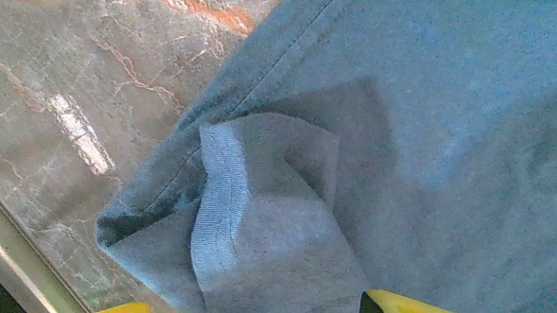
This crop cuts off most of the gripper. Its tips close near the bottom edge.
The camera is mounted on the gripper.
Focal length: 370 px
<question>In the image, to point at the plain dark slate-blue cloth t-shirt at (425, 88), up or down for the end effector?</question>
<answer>up</answer>
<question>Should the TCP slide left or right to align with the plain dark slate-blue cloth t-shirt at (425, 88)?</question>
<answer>right</answer>
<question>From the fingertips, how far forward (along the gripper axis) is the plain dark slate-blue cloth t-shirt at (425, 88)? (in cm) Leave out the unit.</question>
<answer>8</answer>
